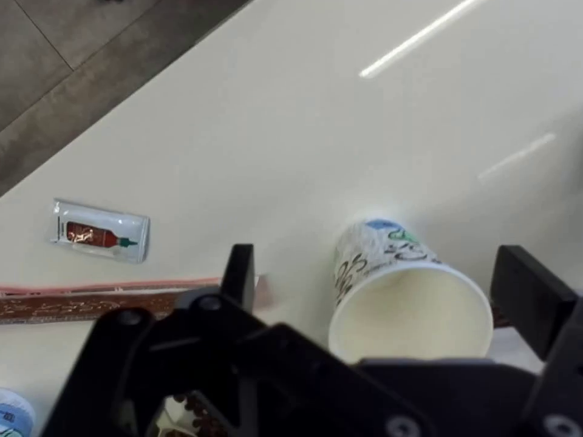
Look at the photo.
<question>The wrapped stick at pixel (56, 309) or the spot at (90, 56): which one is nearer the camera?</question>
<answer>The wrapped stick at pixel (56, 309).</answer>
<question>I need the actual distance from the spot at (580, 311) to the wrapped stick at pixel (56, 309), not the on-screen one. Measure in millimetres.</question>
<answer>About 351mm.</answer>
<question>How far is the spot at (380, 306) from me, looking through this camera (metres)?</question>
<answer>About 0.363m.</answer>
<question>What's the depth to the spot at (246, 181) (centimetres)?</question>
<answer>About 32.6cm.</answer>
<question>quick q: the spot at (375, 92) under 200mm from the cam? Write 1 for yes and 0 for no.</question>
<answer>0</answer>
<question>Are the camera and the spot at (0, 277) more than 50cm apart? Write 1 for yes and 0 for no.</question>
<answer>0</answer>
